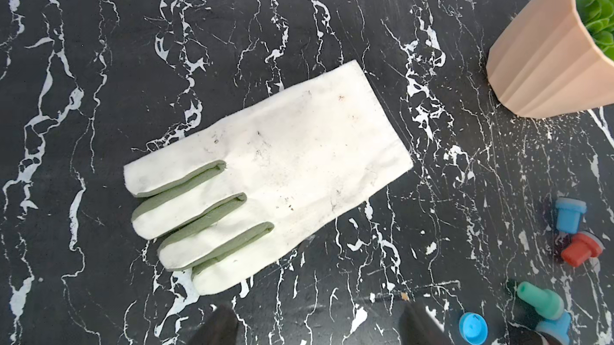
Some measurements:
Looking from the bottom of the picture upward, is the blue cap at (471, 324) seen later than the white glove?
Answer: no
If the robot turned its wrist camera as little as possible so that the plant pot at (552, 75) ended up dead centre, would it turn left or right?
Answer: right
Which side of the white glove is the inner side, facing the blue cap at (471, 324), in the image, right or left?
Answer: right
Suppose the blue cap at (471, 324) is pushed on its left side, camera view. Does it slide toward the white glove?
Answer: no
